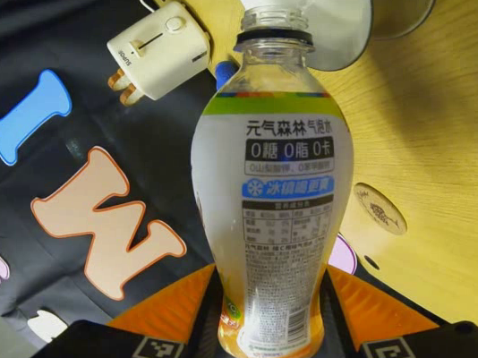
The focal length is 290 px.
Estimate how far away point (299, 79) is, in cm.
9.4
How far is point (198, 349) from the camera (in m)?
0.068
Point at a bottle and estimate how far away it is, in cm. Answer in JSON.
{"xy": [271, 149], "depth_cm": 8.2}
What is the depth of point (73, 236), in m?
0.602
